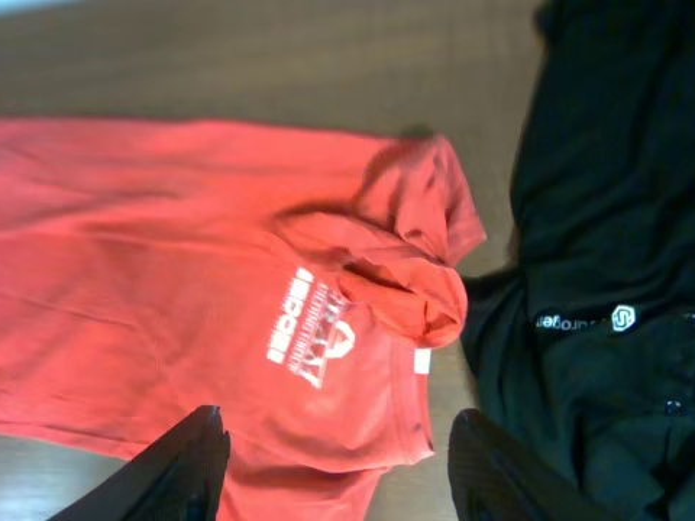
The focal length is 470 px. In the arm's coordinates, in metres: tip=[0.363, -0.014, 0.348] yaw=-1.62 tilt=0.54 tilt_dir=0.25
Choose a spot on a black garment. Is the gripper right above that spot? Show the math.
Black garment: at (634, 335)
Going straight down, the gripper lands at: (405, 328)
Offset right in the image ≈ 0.196 m
Offset up in the image ≈ -0.003 m
Image right, in the arm's axes = (cos(yaw), sin(yaw)) = (cos(-1.62), sin(-1.62)) = (-0.049, -0.999)
Image up, in the arm's axes = (-sin(yaw), cos(yaw)) = (0.999, -0.049)
Move = offset right * image right + offset up * image up = 0.196 * (-0.049, -0.999) + (-0.003) * (0.999, -0.049) = (-0.013, -0.196) m
Target = tip + move = (0.363, -0.014) + (-0.013, -0.196) = (0.350, -0.210) m
Length of the move = sqrt((-0.013)^2 + (-0.196)^2) = 0.196 m
Lined up (within 0.02 m)? 0.196 >= 0.02, so no
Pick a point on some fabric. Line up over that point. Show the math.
Fabric: at (171, 267)
Going straight down, the gripper lands at: (405, 328)
Offset right in the image ≈ -0.248 m
Offset up in the image ≈ 0.061 m
Image right, in the arm's axes = (cos(yaw), sin(yaw)) = (cos(-1.62), sin(-1.62)) = (-0.049, -0.999)
Image up, in the arm's axes = (-sin(yaw), cos(yaw)) = (0.999, -0.049)
Move = offset right * image right + offset up * image up = -0.248 * (-0.049, -0.999) + 0.061 * (0.999, -0.049) = (0.073, 0.245) m
Target = tip + move = (0.363, -0.014) + (0.073, 0.245) = (0.436, 0.231) m
Length of the move = sqrt(0.073^2 + 0.245^2) = 0.256 m
Already lined up (within 0.02 m)? 0.256 >= 0.02, so no
